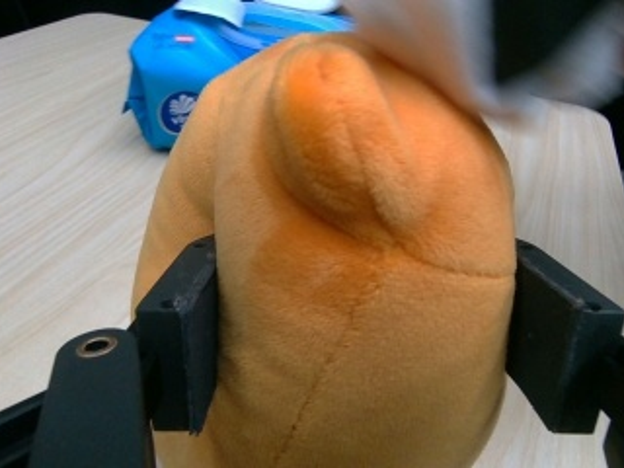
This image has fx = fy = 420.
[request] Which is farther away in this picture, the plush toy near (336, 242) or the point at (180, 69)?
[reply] point at (180, 69)
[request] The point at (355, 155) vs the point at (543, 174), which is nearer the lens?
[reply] point at (355, 155)
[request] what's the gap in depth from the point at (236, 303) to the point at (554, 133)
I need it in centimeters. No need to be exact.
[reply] 26
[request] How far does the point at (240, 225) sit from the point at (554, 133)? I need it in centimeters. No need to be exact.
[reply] 35
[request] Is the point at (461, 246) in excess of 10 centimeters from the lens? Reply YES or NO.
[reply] NO.
